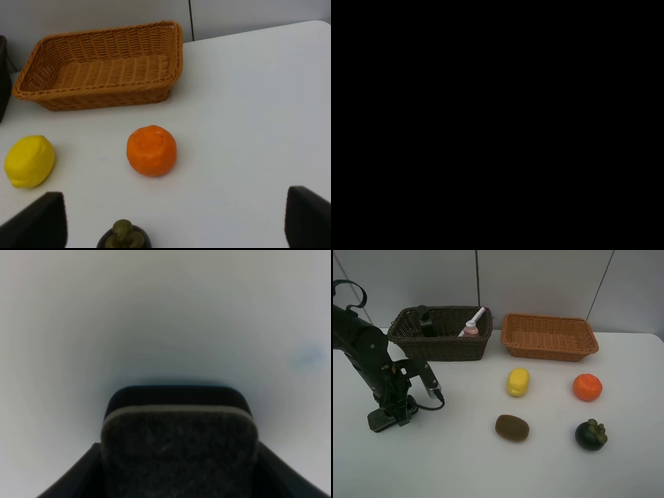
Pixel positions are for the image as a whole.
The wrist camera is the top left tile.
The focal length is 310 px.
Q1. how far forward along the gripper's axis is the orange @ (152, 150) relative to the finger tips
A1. The orange @ (152, 150) is 0.273 meters ahead.

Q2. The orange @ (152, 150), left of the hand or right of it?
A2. left

